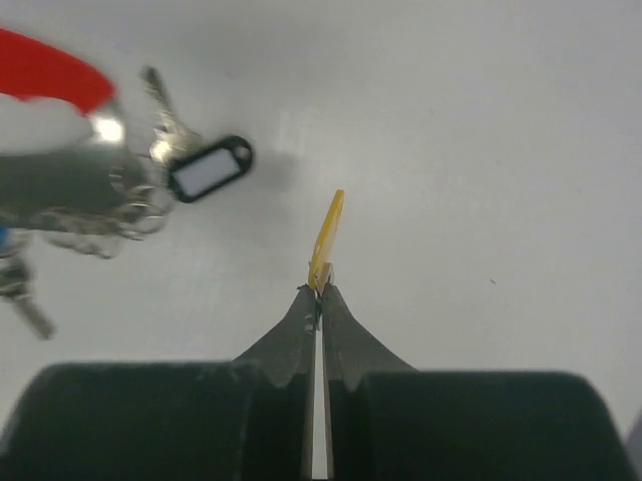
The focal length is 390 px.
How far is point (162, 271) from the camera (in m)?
0.22
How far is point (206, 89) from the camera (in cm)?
19.1
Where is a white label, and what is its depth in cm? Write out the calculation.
Location: (219, 165)
Edges: (180, 186), (234, 158)
Size in the image = √((234 − 180)² + (186 − 158)²) = 61 px
Real size ≈ 3.2 cm
Distance from the camera = focal length × real size ÷ size in the image = 390 × 3.2 ÷ 61 = 20.5 cm
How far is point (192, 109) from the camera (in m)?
0.19
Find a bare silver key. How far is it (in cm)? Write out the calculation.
Location: (14, 273)
Edges: (4, 258), (38, 336)
Size in the image = √((38 − 4)² + (336 − 258)²) = 85 px
Real size ≈ 4.6 cm
Distance from the camera = focal length × real size ÷ size in the image = 390 × 4.6 ÷ 85 = 21.1 cm
